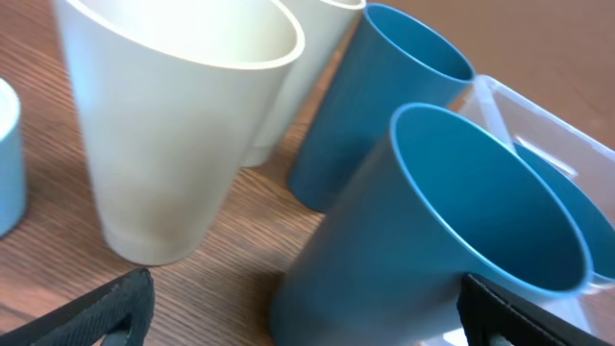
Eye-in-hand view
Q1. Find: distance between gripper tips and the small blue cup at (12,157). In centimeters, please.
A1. 16.4

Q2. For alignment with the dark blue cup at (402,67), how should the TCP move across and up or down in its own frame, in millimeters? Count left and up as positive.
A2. [-58, 47]

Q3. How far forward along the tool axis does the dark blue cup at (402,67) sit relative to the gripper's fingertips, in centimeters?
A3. 13.0

